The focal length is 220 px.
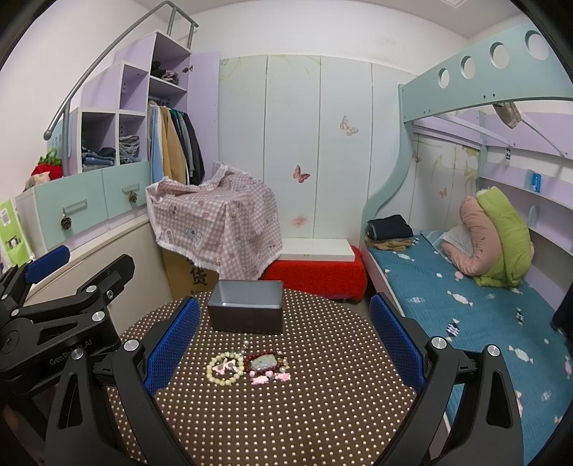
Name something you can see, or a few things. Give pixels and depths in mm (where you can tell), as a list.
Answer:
- brown polka-dot table [322,394]: 273 mm
- open grey metal box [246,309]: 384 mm
- pale stone [264,361]: 333 mm
- cream bead bracelet [226,368]

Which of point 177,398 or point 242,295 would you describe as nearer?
point 177,398

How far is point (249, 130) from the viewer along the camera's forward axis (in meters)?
1.50

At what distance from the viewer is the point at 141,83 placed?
2.844ft

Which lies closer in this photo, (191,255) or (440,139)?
(191,255)

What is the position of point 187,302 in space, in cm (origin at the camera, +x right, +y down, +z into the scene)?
(-4.8, 3.2, 10.2)

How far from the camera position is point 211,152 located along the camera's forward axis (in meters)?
1.51

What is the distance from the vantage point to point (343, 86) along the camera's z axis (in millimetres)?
1315

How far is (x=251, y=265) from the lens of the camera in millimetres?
1166

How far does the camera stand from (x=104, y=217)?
771 mm

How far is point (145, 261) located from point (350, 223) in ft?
4.75

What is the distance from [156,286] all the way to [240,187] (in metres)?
0.78

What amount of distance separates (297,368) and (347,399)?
0.336ft

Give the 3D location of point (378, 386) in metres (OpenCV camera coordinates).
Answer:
(0.153, 0.237, 0.273)

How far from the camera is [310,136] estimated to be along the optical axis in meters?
1.49

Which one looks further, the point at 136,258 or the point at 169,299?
the point at 169,299

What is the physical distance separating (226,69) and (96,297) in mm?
1865

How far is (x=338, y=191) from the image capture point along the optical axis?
5.296 ft
